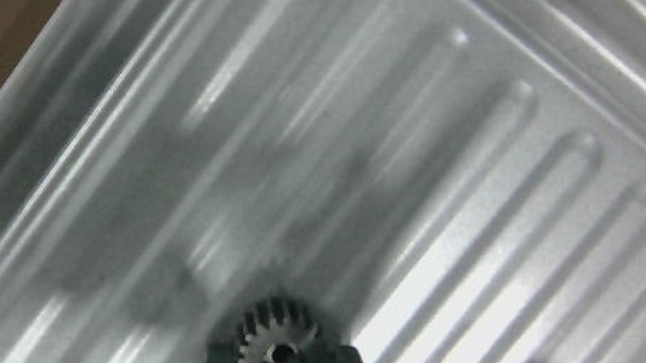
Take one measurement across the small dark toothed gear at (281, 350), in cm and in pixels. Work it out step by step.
True span ≈ 2.0 cm
Opposite edges: (239, 350), (328, 350)
Span in pixels = 328 - 239 = 89 px
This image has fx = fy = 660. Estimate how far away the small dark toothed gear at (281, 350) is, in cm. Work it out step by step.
Depth = focal length · true span / span in pixels = 660 · 2.0 / 89 = 14.8 cm
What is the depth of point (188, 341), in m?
0.154
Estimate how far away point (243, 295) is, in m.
0.153
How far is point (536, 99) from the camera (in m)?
0.149
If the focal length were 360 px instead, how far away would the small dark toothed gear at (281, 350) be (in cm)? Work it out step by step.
Depth = focal length · true span / span in pixels = 360 · 2.0 / 89 = 8.1 cm
